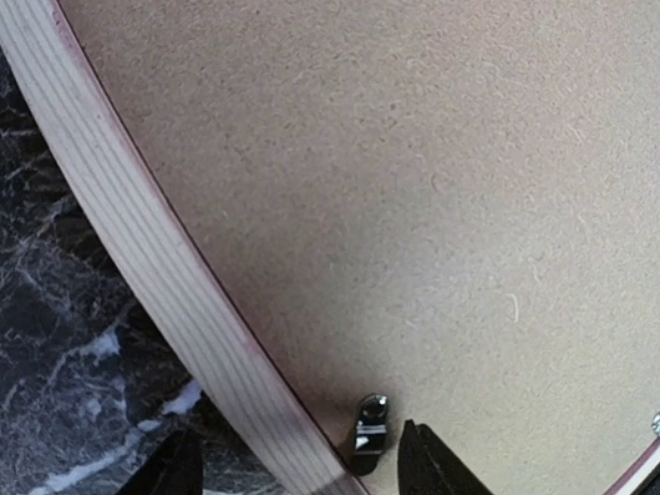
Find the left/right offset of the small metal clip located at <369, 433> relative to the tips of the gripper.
Right: 1.8 cm
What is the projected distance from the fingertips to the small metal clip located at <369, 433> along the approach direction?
0.8 cm
